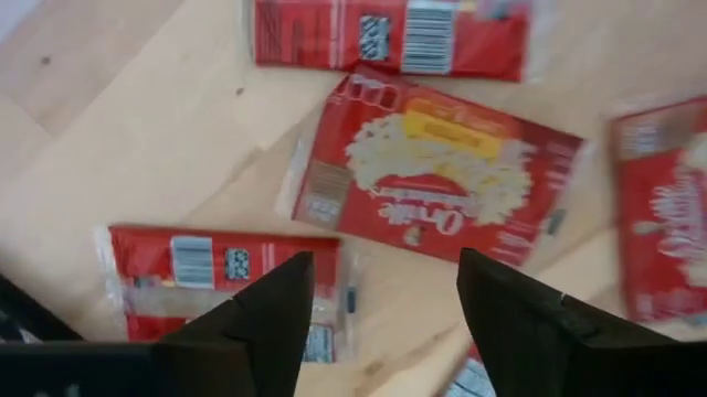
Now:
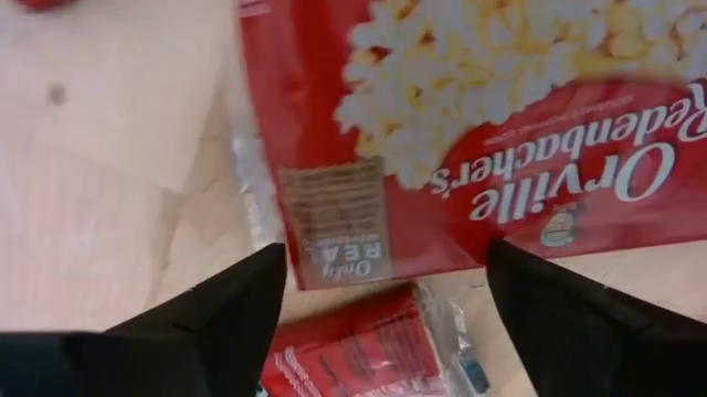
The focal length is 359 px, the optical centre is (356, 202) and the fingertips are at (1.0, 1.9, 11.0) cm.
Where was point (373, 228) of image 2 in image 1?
[338, 200]
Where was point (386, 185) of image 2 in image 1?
[351, 184]
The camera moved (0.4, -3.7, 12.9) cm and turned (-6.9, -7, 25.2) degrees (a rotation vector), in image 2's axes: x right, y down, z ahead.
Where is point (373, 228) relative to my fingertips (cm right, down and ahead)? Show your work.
Same point in image 1: (338, 200)
Lens distortion: small
Without the rotation = (338, 200) rotated by (6.9, 7, -25.2) degrees = (372, 156)
Disparity in y = 156 − 228 = -72 px
Pixels from centre = 156 − 202 = -46 px
Depth = (focal length × move down − pixels from centre × move ahead) ÷ disparity = (359 × (-3.7) − (-46) × 12.9) ÷ (-72) = (-1328.3 − (-593.4)) ÷ (-72) = -734.9 ÷ (-72) = 10.2 cm
Right of the camera = (x − centre x) × depth ÷ focal length = (373 − 356) × 10.2 ÷ 359 = 0.5 cm
Down from the camera = (y − centre y) × depth ÷ focal length = (228 − 202) × 10.2 ÷ 359 = 0.7 cm
From the fingertips = (right, down, depth) − fingertips = (0.5, 0.7, 10.2) − (1.0, 1.9, 11.0) = (-0.5, -1.2, -0.8) cm
Is that point where the fingertips would close? maybe
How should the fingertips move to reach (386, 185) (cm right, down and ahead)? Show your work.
Same point in image 1: (351, 184)
Lens distortion: small
Without the rotation = (351, 184) rotated by (6.9, 7, -25.2) degrees = (377, 136)
Disparity in y = 136 − 185 = -49 px
Pixels from centre = 136 − 202 = -66 px
Depth = (focal length × move down − pixels from centre × move ahead) ÷ disparity = (359 × (-3.7) − (-66) × 12.9) ÷ (-49) = (-1328.3 − (-851.4)) ÷ (-49) = -476.9 ÷ (-49) = 9.7 cm
Right of the camera = (x − centre x) × depth ÷ focal length = (386 − 356) × 9.7 ÷ 359 = 0.8 cm
Down from the camera = (y − centre y) × depth ÷ focal length = (185 − 202) × 9.7 ÷ 359 = -0.5 cm
From the fingertips = (right, down, depth) − fingertips = (0.8, -0.5, 9.7) − (1.0, 1.9, 11.0) = (-0.2, -2.4, -1.3) cm
Is that point where the fingertips would close? no
